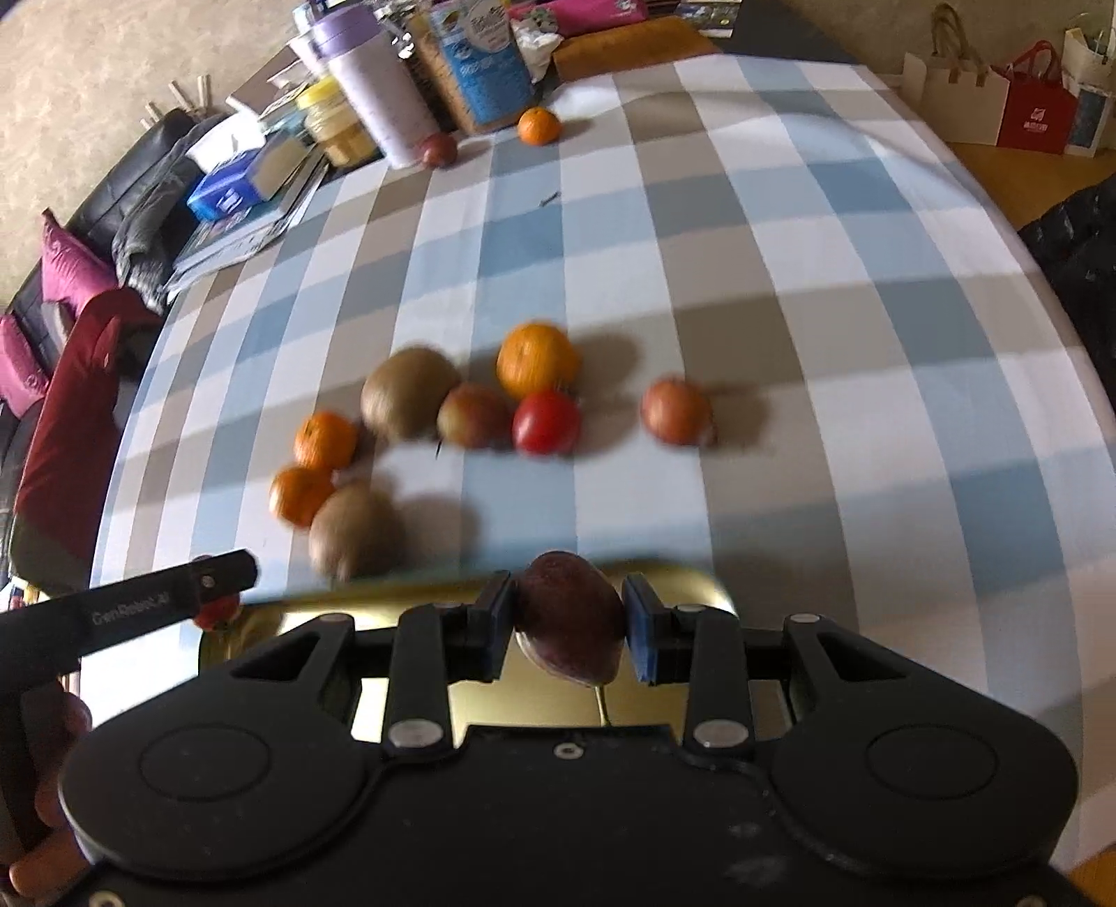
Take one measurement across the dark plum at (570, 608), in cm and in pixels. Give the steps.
True size ≈ 3.4 cm
Opposite edges: (570, 552), (570, 680)
Apparent size = 680 − 552 = 128 px
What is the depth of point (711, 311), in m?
0.291
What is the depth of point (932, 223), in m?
0.274
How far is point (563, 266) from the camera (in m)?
0.338
